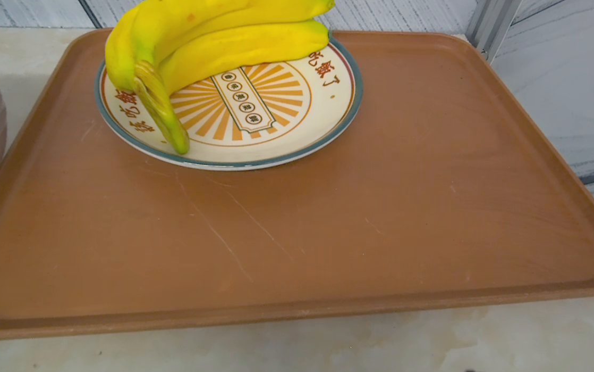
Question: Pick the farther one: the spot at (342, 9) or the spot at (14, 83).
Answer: spot at (342, 9)

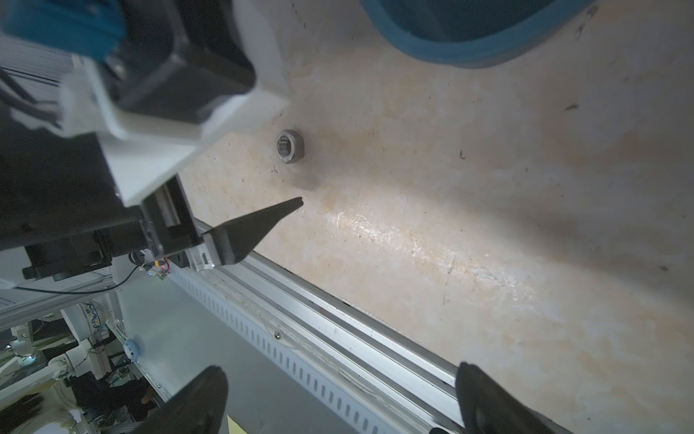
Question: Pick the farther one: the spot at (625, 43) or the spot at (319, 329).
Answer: spot at (319, 329)

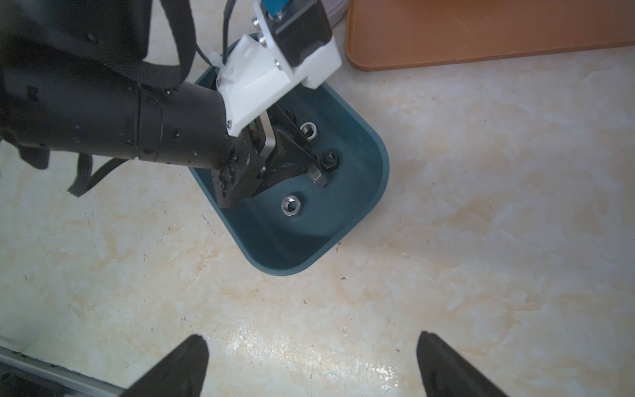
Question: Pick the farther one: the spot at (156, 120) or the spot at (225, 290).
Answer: spot at (225, 290)

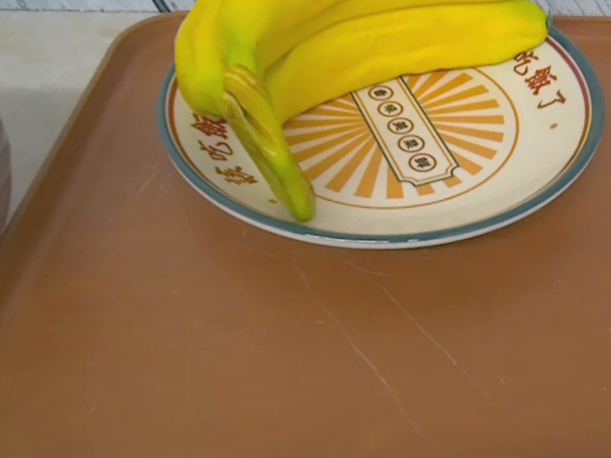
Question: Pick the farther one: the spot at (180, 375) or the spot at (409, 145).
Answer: spot at (409, 145)

